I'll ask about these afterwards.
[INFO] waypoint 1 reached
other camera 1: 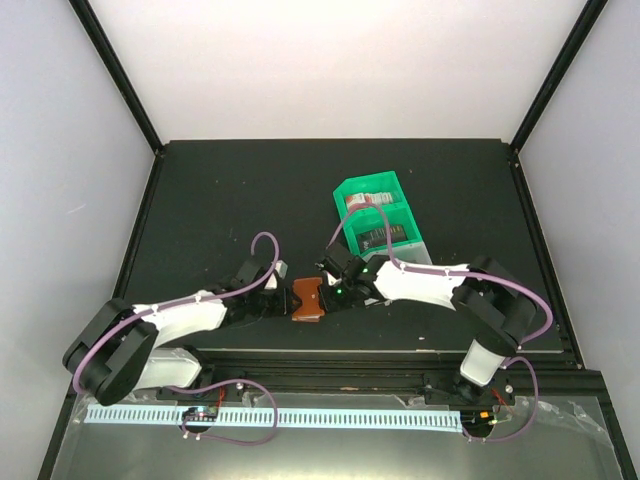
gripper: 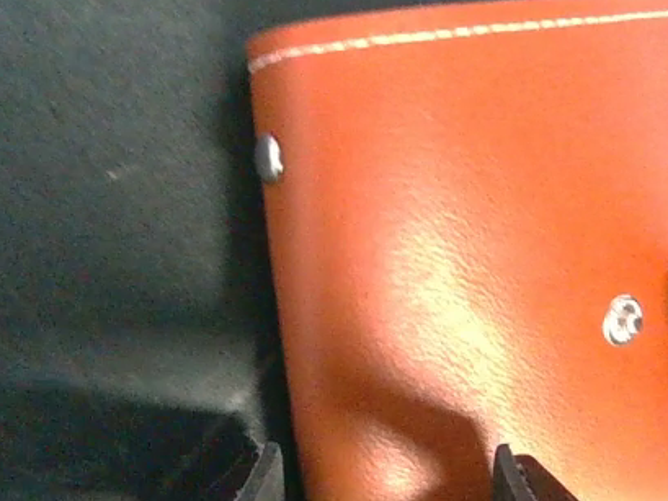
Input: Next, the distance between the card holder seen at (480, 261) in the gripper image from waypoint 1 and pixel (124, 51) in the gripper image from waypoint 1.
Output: distance from the card holder seen at (480, 261) in the gripper image from waypoint 1 to pixel (124, 51) in the gripper image from waypoint 1 is roughly 5.5 cm
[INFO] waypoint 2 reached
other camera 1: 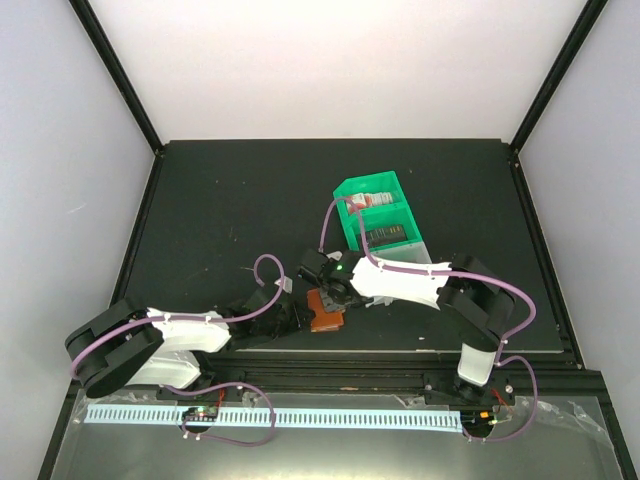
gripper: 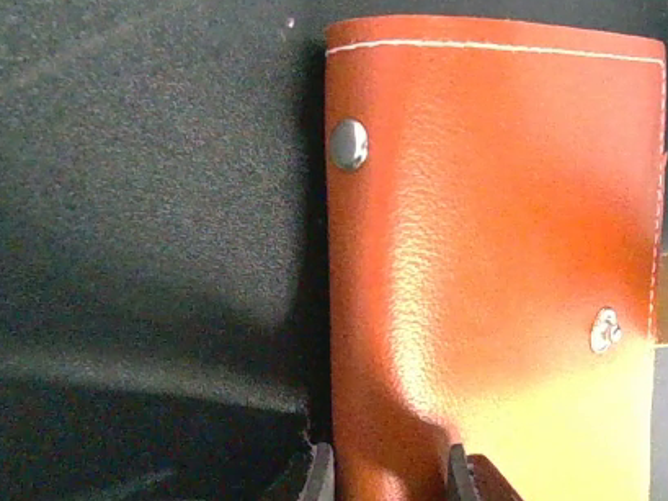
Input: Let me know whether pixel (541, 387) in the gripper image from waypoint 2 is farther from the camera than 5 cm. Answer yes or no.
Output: Yes
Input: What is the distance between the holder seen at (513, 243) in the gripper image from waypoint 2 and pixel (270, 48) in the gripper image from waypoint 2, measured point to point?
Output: The holder seen at (513, 243) in the gripper image from waypoint 2 and pixel (270, 48) in the gripper image from waypoint 2 sit about 4.5 cm from each other.
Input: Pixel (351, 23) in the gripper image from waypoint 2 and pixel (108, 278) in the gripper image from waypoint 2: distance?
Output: The actual distance between pixel (351, 23) in the gripper image from waypoint 2 and pixel (108, 278) in the gripper image from waypoint 2 is close to 4.3 cm.
